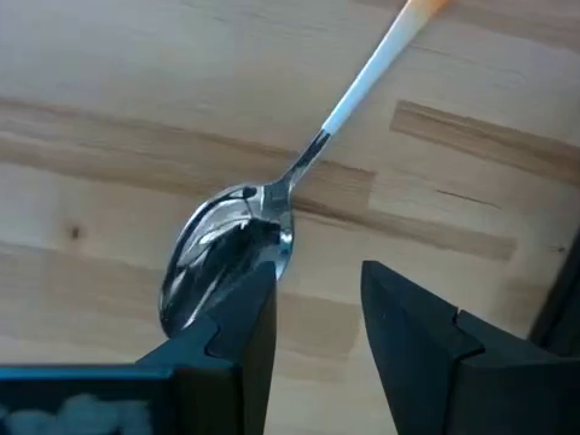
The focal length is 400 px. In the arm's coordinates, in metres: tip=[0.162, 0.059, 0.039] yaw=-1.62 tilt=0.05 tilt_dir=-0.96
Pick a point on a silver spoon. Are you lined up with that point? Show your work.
Silver spoon: pixel (226, 261)
Going straight down, the gripper lands at: (312, 218)
Gap right in the picture ≈ -0.033 m
Gap up in the picture ≈ -0.013 m
Picture right, in the arm's axes = (cos(yaw), sin(yaw)) = (cos(-1.62), sin(-1.62)) = (-0.049, -0.999)
Picture up, in the arm's axes = (-sin(yaw), cos(yaw)) = (0.999, -0.049)
Move = gap right × picture right + gap up × picture up = -0.033 × (-0.049, -0.999) + (-0.013) × (0.999, -0.049) = (-0.011, 0.034) m
New position = tip + move = (0.162, 0.059) + (-0.011, 0.034) = (0.151, 0.093) m
Length of the move = √((-0.011)² + 0.034²) = 0.036 m
Lined up (within 0.02 m)? 0.036 ≥ 0.02, so no
